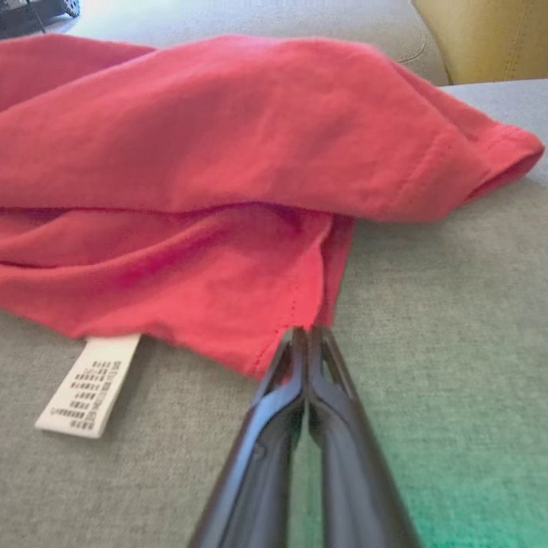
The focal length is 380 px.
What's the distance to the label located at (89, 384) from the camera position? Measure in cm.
13.3 centimeters
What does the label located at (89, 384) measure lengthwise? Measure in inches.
1.3 inches
